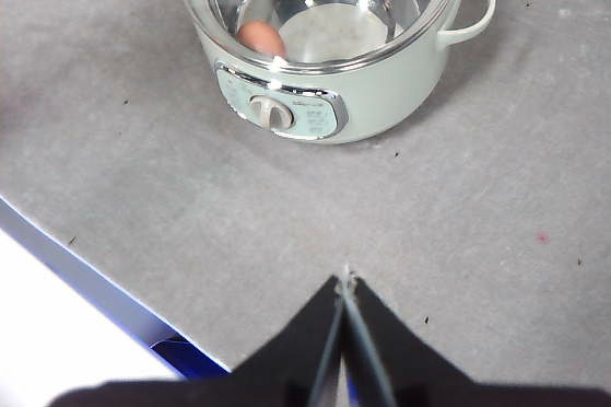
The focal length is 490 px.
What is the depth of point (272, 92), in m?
0.399
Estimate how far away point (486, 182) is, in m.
0.481
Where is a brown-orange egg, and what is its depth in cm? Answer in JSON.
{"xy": [261, 37], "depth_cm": 45.5}
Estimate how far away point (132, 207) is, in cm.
48.8
